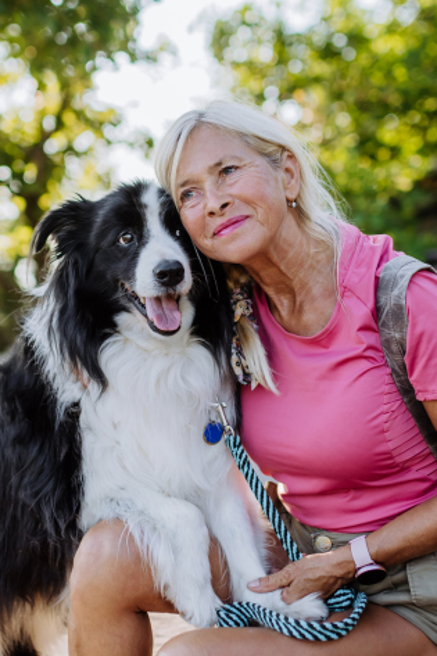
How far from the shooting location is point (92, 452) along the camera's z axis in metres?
2.29

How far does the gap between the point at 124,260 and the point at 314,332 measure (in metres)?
0.63

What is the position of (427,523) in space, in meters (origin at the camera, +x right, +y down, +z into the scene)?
(0.45, 0.42, 1.86)

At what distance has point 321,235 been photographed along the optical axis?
2.08m

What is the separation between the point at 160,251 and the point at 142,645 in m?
1.00

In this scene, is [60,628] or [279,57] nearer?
[60,628]

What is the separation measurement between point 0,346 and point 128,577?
12.0m

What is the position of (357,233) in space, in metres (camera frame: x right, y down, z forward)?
(0.34, -0.23, 2.10)

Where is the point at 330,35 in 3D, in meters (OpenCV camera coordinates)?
(1.38, -3.60, 10.40)

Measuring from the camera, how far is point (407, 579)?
1.93 m

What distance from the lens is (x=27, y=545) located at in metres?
2.34

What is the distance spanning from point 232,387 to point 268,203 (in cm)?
58

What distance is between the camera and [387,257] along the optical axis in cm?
203

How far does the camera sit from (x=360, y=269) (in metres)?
1.99

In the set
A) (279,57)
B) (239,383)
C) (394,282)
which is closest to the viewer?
(394,282)

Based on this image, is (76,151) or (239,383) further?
(76,151)

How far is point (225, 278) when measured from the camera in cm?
236

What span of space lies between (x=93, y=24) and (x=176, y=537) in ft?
11.9

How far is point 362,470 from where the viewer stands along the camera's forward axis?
1.97m

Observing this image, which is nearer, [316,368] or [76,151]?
[316,368]

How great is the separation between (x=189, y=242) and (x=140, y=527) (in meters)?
0.82

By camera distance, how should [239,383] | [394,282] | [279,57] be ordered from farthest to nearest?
[279,57], [239,383], [394,282]

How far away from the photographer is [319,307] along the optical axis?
2.05 metres
